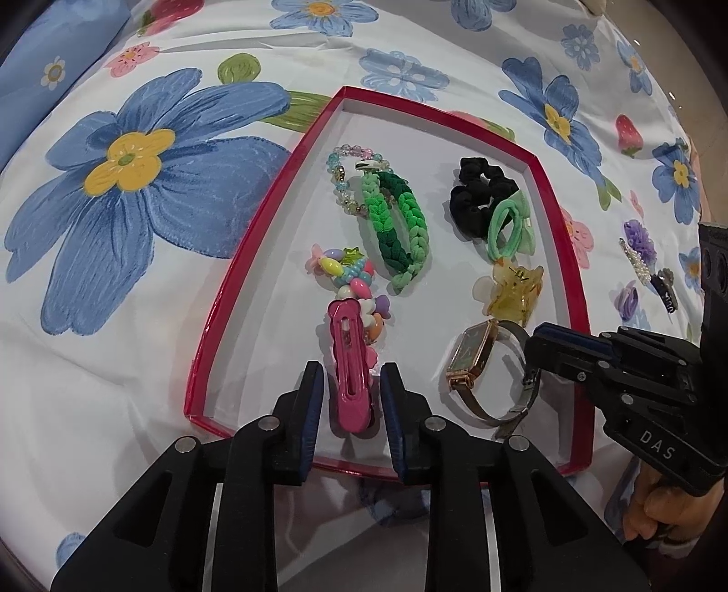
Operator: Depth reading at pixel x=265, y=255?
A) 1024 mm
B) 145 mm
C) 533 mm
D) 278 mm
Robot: B
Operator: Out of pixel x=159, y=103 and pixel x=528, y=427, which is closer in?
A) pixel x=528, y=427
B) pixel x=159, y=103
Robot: A
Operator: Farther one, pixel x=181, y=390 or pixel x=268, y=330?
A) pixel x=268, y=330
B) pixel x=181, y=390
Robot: A
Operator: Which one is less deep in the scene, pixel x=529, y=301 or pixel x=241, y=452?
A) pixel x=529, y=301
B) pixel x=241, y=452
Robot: B
